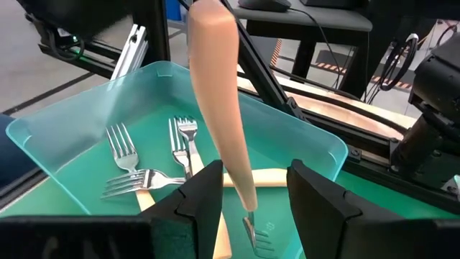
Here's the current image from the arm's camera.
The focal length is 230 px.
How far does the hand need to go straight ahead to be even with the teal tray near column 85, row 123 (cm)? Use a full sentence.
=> Counting only the direction the gripper points, the teal tray near column 85, row 123 is ahead of the jaw tips by 15.1 cm.
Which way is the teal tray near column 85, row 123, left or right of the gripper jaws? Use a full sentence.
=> Relative to my fingers, the teal tray near column 85, row 123 is on my left.
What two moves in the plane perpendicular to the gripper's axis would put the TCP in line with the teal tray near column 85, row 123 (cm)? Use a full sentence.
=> The alignment correction needed for the teal tray near column 85, row 123 in the tool frame is 17.7 cm left and 2.8 cm down.
